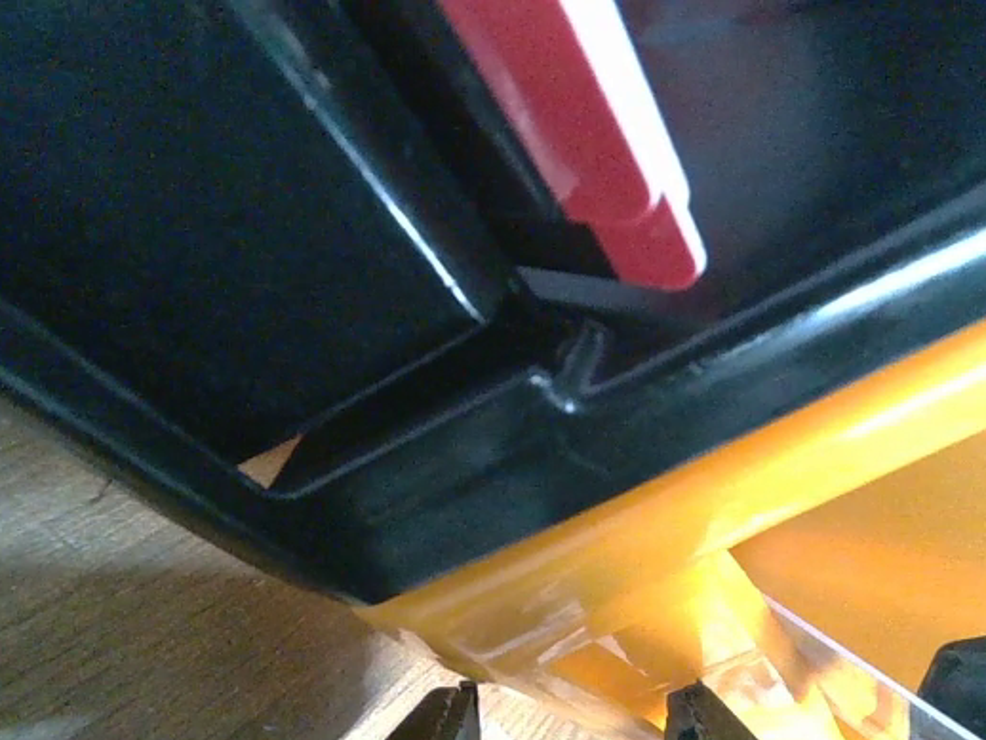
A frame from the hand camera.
Please indicate whether the robot's gripper is to the left or right of the black bin seen at x=242, y=229 in the image.
=> Right
To bring the red-and-white card seen at x=585, y=134 to the black bin seen at x=242, y=229, should the robot move it toward the left or the right side of the image?
=> Left
